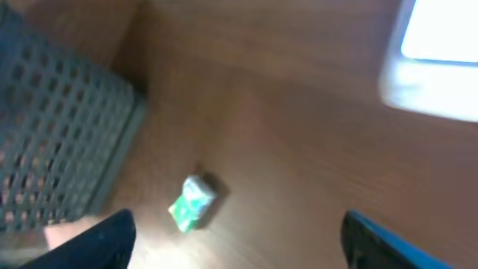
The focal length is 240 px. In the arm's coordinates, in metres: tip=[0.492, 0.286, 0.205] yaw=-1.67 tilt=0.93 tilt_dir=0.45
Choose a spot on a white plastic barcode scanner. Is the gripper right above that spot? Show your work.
White plastic barcode scanner: at (429, 78)
Where the gripper would land: (352, 218)
Offset right in the picture ≈ 0.094 m
Offset up in the picture ≈ 0.138 m
Picture right, in the arm's axes = (cos(yaw), sin(yaw)) = (cos(-1.67), sin(-1.67)) = (-0.099, -0.995)
Picture up, in the arm's axes = (-sin(yaw), cos(yaw)) = (0.995, -0.099)
Move = offset right × picture right + offset up × picture up = 0.094 × (-0.099, -0.995) + 0.138 × (0.995, -0.099) = (0.128, -0.107) m
Target = tip + move = (0.492, 0.286) + (0.128, -0.107) = (0.620, 0.179) m
Distance to move = √(0.128² + (-0.107)²) = 0.167 m
Lined up (within 0.02 m)? 0.167 ≥ 0.02, so no
